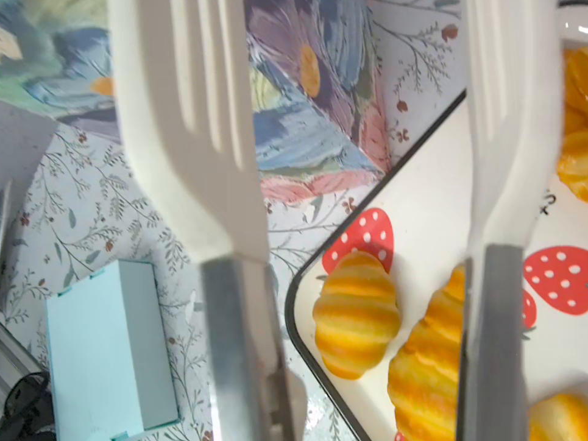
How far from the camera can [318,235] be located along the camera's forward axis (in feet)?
1.251

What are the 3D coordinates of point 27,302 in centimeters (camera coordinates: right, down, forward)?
(-30.6, 9.1, 56.6)

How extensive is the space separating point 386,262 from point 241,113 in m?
0.280

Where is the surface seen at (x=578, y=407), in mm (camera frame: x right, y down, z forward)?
(183, 114, 231)

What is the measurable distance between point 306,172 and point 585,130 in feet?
0.672

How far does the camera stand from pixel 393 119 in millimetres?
361

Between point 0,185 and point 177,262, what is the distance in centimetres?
34.4

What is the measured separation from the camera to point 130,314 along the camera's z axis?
1.400 feet

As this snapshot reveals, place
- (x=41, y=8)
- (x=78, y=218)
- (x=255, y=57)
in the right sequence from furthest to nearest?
(x=78, y=218)
(x=255, y=57)
(x=41, y=8)

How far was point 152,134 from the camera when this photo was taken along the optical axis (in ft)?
0.209

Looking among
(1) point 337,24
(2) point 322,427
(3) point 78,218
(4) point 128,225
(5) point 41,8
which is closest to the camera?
(5) point 41,8

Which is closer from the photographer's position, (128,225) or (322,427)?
(322,427)

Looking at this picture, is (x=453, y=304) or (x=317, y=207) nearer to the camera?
(x=453, y=304)

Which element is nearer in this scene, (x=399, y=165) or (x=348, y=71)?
(x=348, y=71)

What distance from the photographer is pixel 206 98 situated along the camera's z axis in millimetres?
73

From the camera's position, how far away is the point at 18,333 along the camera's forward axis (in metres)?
0.563

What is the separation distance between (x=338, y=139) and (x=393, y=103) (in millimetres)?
117

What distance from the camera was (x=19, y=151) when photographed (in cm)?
65.1

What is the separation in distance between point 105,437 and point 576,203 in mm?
443

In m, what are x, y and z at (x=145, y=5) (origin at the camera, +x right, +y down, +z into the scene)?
(-0.021, -0.030, 0.067)

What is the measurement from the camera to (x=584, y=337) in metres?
0.254

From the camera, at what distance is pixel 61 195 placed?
1.870 feet

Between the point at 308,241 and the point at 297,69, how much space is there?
0.192 m
